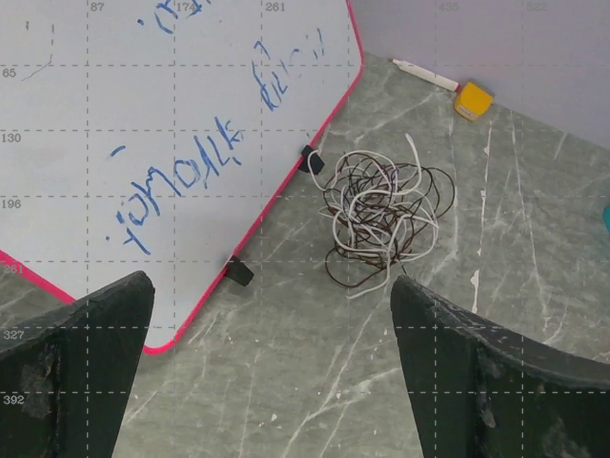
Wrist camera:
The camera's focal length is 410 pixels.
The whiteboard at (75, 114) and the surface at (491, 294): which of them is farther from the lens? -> The surface at (491, 294).
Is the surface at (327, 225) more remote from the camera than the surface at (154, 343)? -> Yes.
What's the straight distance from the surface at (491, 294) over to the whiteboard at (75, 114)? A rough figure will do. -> 0.46 m.
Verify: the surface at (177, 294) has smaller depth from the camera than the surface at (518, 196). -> Yes.
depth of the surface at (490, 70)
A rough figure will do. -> 0.58 m.
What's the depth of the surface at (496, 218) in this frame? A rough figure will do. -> 0.54 m.
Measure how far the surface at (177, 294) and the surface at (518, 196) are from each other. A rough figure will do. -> 0.46 m.
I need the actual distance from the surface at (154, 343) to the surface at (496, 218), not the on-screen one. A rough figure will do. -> 0.43 m.
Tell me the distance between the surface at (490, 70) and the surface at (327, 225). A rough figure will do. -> 0.33 m.
